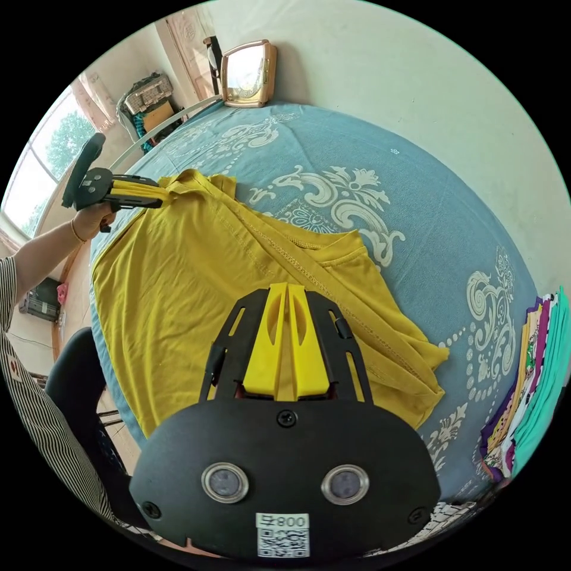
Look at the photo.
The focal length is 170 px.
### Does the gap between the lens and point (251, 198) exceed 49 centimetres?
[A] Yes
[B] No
[B]

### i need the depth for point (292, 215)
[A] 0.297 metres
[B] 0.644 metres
[A]

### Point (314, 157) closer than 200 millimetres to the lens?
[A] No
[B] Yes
[A]

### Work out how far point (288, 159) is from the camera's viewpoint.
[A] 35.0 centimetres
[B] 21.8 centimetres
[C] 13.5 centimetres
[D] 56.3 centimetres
[A]

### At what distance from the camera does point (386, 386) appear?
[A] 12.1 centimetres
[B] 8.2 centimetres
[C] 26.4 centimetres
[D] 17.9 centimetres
[D]

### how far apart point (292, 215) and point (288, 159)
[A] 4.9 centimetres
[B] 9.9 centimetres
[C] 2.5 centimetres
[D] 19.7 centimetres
[D]

